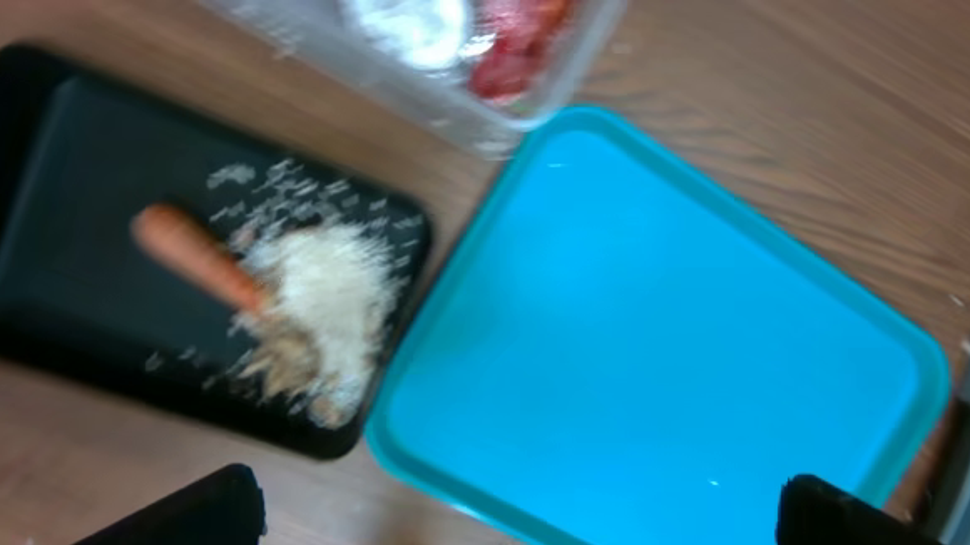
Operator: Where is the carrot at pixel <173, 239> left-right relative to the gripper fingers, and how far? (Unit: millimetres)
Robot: 217mm left.
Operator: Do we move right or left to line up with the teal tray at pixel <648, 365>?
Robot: Right.
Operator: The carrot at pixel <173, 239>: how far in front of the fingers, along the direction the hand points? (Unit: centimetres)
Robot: 24.7cm.
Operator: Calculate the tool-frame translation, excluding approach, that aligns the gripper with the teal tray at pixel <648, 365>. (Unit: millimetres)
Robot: 98mm right, 157mm down.
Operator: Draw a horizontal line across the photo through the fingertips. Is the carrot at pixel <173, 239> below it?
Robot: No.
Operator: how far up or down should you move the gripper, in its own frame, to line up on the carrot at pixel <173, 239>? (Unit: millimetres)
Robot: 41mm down.
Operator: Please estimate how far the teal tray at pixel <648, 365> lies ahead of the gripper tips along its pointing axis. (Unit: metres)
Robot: 0.286m.
